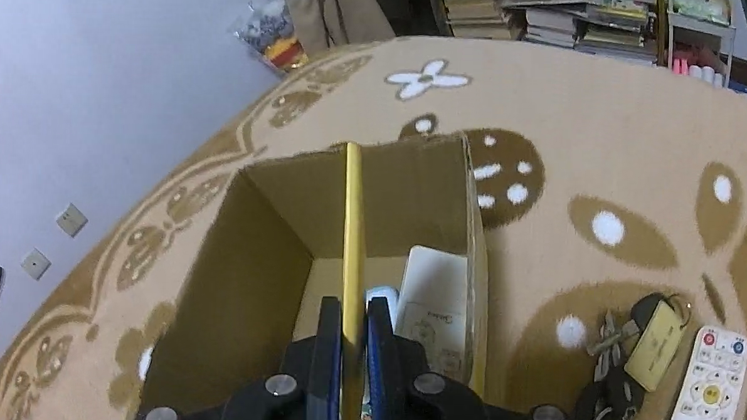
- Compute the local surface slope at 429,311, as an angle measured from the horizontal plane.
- approx. 23 deg
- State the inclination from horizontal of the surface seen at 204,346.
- approx. 87 deg
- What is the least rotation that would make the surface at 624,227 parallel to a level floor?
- approx. 0 deg
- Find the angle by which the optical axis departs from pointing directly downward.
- approx. 46 deg
